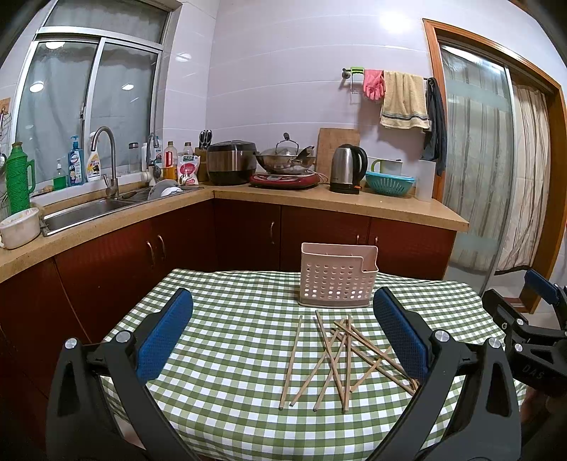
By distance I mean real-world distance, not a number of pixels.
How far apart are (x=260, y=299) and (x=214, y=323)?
0.456 feet

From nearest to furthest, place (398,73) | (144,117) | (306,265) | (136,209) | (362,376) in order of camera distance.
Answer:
(362,376), (306,265), (136,209), (398,73), (144,117)

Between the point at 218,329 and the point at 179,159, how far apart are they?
1094mm

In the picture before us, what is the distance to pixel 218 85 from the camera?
143.7 cm

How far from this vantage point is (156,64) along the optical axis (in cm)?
107.0

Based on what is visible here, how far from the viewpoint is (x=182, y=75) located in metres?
1.204

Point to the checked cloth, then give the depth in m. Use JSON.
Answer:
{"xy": [227, 390], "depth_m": 0.279}

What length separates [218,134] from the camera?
1.559 metres

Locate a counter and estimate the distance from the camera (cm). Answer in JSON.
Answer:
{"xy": [337, 206], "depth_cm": 80.2}

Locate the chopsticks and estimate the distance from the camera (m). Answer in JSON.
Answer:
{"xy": [337, 358], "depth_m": 0.347}

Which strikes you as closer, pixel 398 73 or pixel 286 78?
pixel 398 73

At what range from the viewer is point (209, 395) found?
10.40 inches

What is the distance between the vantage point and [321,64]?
1126 millimetres

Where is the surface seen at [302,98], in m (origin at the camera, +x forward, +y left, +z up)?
(1.254, -0.119, 0.855)

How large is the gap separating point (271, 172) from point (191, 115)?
36.99 inches

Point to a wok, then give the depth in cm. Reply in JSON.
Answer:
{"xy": [284, 160], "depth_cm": 102.1}

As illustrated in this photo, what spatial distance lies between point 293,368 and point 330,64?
1555 mm

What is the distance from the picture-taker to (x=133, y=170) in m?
1.126

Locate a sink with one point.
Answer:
[89, 213]

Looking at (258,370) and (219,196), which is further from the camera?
(219,196)

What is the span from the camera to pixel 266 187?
104.7 centimetres

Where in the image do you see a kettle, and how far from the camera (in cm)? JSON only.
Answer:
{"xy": [347, 168], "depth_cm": 95.1}

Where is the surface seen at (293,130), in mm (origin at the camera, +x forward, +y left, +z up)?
(1346, -62, 652)
